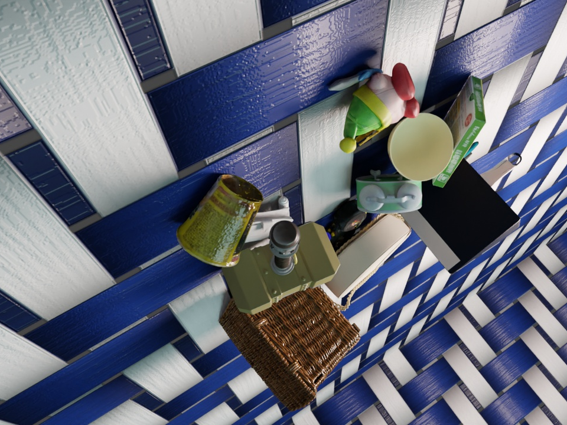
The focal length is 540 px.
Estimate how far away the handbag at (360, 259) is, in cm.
120.8
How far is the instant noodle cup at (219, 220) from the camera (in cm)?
77.3
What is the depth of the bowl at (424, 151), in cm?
97.0
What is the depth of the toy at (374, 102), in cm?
79.1
